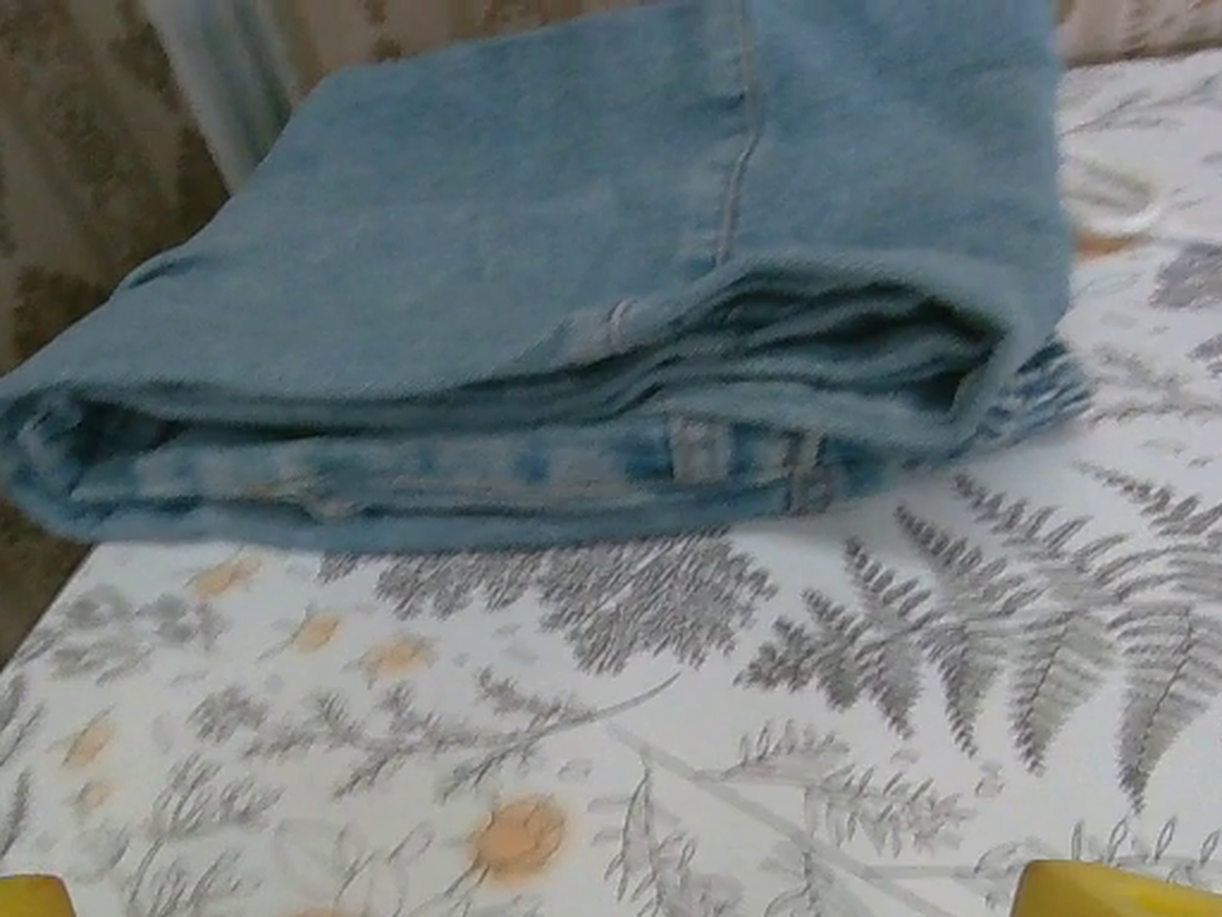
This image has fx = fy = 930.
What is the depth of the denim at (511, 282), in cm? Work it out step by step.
Real size: about 29.7 cm
Edges: (80, 322), (1066, 231)
Size in the image = sqrt((1066 - 80)^2 + (322 - 231)^2) = 990 px
Depth = focal length * real size / size in the image = 930 * 29.7 / 990 = 27.9 cm
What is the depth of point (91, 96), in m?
0.41
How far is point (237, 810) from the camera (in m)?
0.23
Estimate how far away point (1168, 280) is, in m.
0.29
